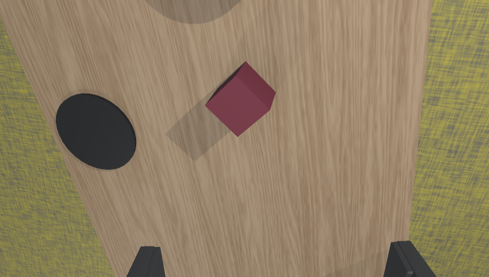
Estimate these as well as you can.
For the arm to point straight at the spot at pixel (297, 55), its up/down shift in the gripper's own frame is 3 cm up.
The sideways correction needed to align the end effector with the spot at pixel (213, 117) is 4 cm left.
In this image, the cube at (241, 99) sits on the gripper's left.
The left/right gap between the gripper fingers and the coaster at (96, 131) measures 17 cm left.
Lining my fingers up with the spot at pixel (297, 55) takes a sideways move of 4 cm right.
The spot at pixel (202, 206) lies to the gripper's left.
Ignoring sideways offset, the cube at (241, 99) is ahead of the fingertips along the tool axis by 18 cm.
